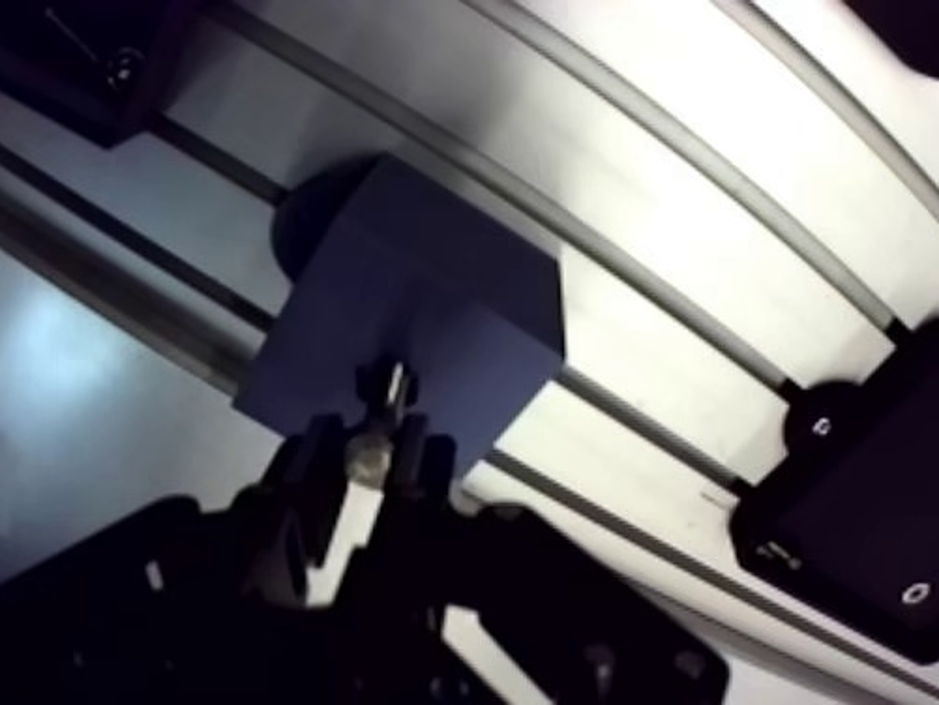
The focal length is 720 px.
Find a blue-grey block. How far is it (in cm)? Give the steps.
Position in the image: (426, 289)
Edge pixels: (294, 286), (563, 345)
Span in the image = √((563 - 294)² + (345 - 286)²) = 275 px
Physical span ≈ 7.7 cm
Depth = focal length · physical span / span in the image = 720 · 7.7 / 275 = 20.2 cm
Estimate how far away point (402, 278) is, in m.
0.19
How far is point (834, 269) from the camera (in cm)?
26.2
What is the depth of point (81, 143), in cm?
23.8
